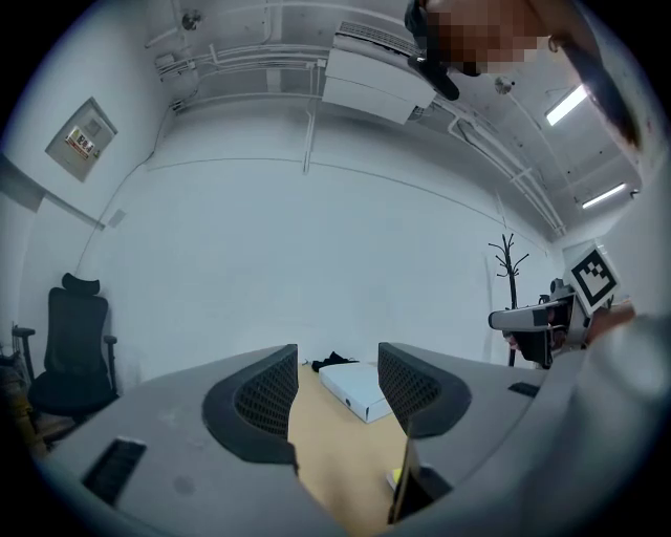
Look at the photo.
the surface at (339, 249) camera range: 970 millimetres
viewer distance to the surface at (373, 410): 347 millimetres
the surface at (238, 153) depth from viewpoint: 983 millimetres
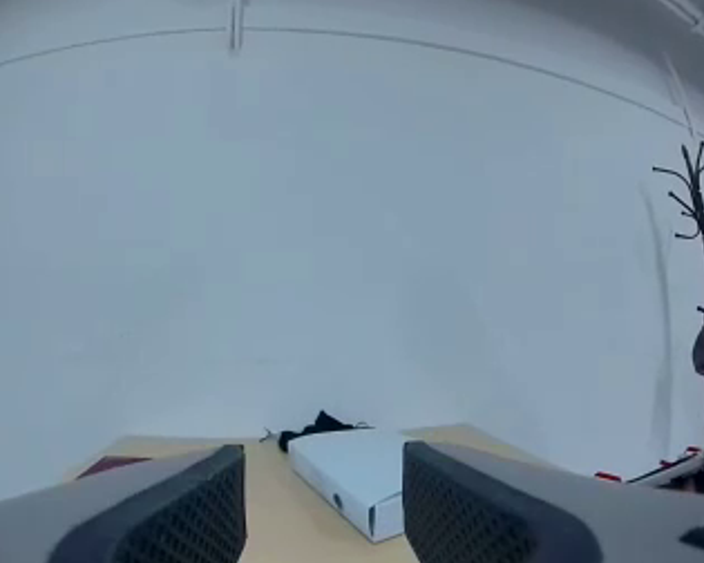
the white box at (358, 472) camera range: 487 millimetres
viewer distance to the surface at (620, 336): 1138 millimetres
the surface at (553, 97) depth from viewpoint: 1250 millimetres
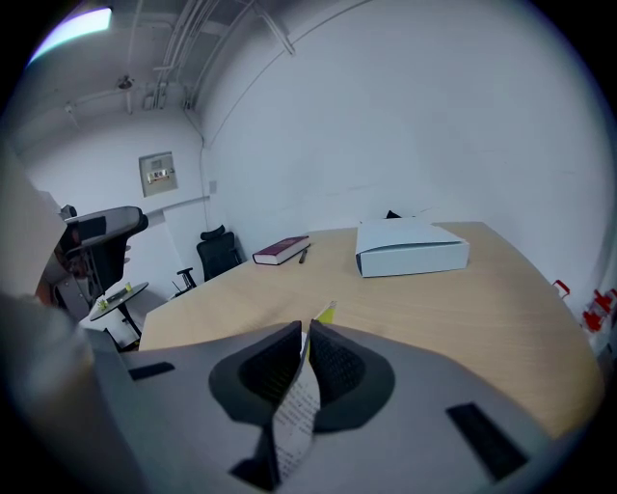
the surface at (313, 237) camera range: 811 millimetres
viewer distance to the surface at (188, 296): 440 millimetres
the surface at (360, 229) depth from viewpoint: 495 millimetres
